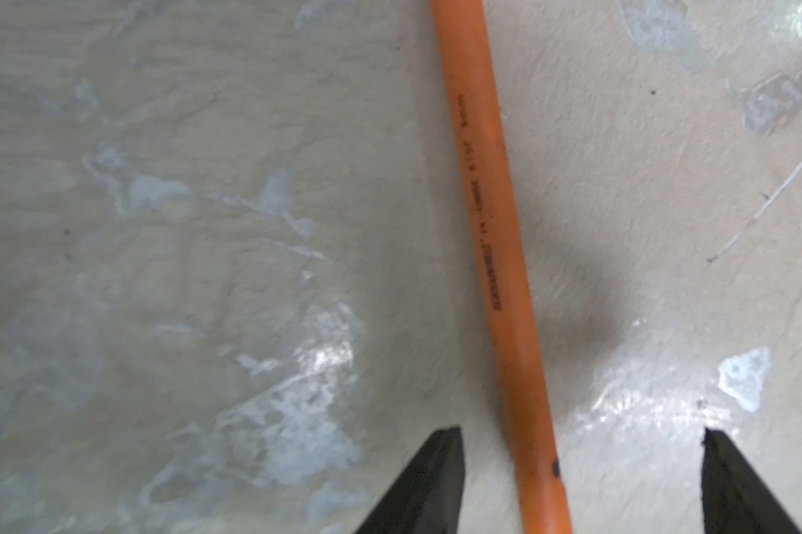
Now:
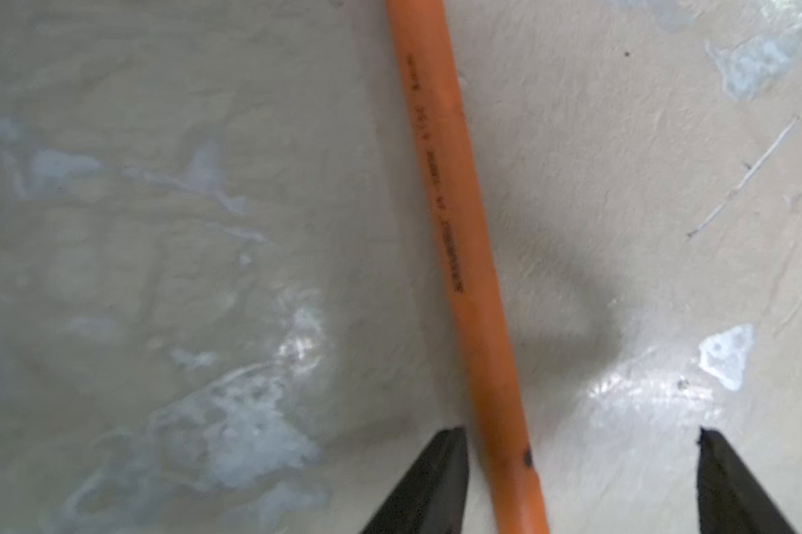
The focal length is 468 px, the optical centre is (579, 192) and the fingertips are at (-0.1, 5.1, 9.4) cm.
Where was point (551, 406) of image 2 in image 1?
[577, 420]
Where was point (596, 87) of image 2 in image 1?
[625, 122]
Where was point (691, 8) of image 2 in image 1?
[712, 50]
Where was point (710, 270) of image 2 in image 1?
[729, 295]
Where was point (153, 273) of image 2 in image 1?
[227, 286]
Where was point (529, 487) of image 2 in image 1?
[556, 496]
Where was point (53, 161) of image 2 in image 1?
[148, 186]
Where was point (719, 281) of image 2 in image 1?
[737, 305]
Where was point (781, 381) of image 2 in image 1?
[798, 403]
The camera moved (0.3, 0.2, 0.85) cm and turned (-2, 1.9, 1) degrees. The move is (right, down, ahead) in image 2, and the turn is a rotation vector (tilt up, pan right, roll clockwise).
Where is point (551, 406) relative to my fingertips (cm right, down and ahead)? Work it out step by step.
Match in image 1: (577, 420)
Lens distortion: small
Without the rotation = (577, 420) rotated by (2, -1.9, -1) degrees = (565, 400)
Disparity in x = 565 - 551 = 14 px
Pixels from centre = 565 - 579 = -14 px
Depth = (focal length * move right - pixels from centre * move ahead) / disparity = (468 * 0.3 - (-14) * 0.85) / 14 = (140.4 - (-11.9)) / 14 = 152.3 / 14 = 10.9 cm
Right of the camera: about -0.7 cm
Down from the camera: about 4.7 cm
Offset = (right, down, depth) - fingertips = (-0.7, 4.7, 10.9) - (-0.1, 5.1, 9.4) = (-0.6, -0.4, 1.5) cm
If I closed now, would that point be between the fingertips? no
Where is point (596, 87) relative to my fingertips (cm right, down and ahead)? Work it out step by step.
Match in image 1: (625, 122)
Lens distortion: small, but non-square pixels can throw off triangulation
Estimated depth: about 10.4 cm
Right of the camera = (x - centre x) * depth / focal length = (596 - 579) * 10.4 / 468 = 0.4 cm
Down from the camera = (y - centre y) * depth / focal length = (87 - 192) * 10.4 / 468 = -2.3 cm
Offset = (right, down, depth) - fingertips = (0.4, -2.3, 10.4) - (-0.1, 5.1, 9.4) = (0.5, -7.4, 1.0) cm
If I closed now, would that point be between the fingertips? no
